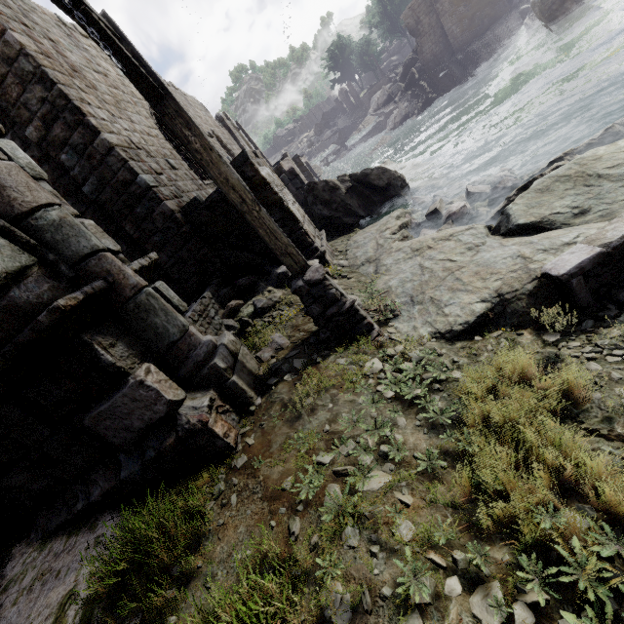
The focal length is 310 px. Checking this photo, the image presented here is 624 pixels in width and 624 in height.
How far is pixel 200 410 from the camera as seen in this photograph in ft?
11.7

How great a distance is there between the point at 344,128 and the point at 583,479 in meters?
72.2

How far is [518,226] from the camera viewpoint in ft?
17.6

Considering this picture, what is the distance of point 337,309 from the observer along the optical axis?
4.58 metres

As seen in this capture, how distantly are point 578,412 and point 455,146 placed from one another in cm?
1657

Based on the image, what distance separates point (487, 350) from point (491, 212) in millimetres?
4954

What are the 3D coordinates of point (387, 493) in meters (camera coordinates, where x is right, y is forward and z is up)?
(0.63, 2.58, -1.50)

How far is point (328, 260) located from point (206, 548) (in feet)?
22.1

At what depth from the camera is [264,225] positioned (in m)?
4.25

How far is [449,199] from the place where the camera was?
30.3 feet

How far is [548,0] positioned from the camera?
16.0 metres

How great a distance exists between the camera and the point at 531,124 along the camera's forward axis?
12.5 meters

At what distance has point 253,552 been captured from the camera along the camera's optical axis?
2.44m

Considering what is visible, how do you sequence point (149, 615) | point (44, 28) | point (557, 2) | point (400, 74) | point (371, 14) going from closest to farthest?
1. point (149, 615)
2. point (44, 28)
3. point (557, 2)
4. point (400, 74)
5. point (371, 14)

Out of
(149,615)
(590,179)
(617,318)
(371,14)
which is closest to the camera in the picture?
(149,615)

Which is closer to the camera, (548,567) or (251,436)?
(548,567)

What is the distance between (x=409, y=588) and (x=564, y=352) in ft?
9.10

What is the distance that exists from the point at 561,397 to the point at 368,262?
19.8 feet

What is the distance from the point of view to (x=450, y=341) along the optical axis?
421cm

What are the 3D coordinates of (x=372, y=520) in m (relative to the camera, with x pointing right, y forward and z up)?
(0.46, 2.35, -1.57)

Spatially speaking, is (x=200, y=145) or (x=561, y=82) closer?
(x=200, y=145)

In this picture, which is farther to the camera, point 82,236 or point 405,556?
point 82,236

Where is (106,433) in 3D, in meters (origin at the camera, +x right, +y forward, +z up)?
(-2.34, 3.56, -1.38)
